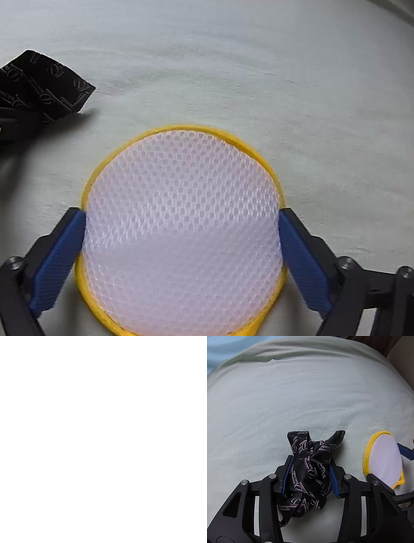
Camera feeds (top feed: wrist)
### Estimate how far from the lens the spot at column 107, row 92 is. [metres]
That's 0.144 m.

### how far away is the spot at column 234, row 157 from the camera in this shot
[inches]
4.7 in from the camera.

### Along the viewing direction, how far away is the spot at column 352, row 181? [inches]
Its depth is about 5.3 in.

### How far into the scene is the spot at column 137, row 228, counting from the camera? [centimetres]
It's about 10.1 cm away.

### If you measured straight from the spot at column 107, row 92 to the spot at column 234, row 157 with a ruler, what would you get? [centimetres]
Around 9.2 cm.

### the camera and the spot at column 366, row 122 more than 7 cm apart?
Yes

